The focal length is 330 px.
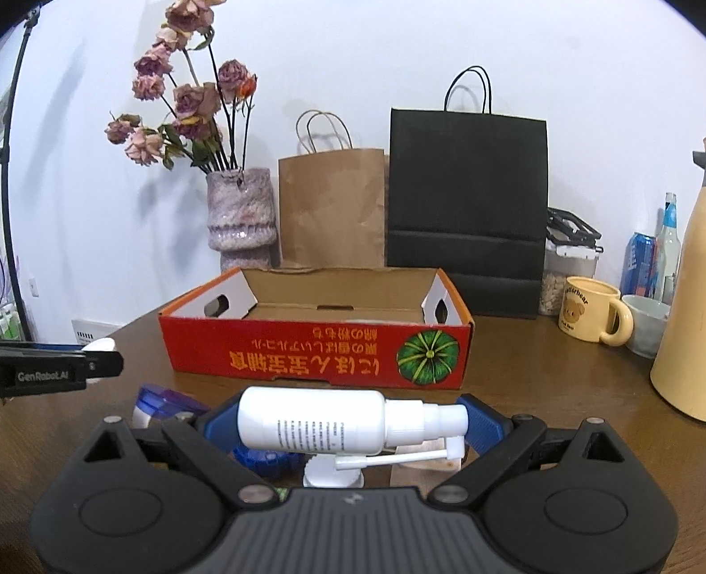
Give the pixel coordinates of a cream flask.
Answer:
(688,309)

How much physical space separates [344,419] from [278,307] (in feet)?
1.45

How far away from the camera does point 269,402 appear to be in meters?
0.11

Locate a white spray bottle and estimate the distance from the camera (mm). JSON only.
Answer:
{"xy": [309, 425], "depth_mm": 110}

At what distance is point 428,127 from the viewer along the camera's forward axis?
46.3 cm

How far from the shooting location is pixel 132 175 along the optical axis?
0.72 meters

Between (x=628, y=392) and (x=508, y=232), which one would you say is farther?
(x=508, y=232)

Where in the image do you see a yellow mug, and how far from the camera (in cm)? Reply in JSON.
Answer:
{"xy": [590, 313], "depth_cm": 38.6}

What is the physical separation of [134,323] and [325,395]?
0.53 m

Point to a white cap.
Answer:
[332,476]

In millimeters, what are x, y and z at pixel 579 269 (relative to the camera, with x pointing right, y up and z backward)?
(374, 39, -456)

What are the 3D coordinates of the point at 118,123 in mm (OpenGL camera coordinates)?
(-479, 351, -494)

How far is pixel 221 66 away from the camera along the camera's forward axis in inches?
16.20

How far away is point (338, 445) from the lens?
0.11 meters

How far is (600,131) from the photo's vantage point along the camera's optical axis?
1.533 ft

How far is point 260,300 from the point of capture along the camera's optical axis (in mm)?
545

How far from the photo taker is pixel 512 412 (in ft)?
0.86

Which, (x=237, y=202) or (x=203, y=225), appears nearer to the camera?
(x=237, y=202)

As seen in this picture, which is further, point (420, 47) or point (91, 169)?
point (91, 169)

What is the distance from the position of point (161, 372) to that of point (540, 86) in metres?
0.78

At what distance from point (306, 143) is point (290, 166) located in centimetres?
6.4
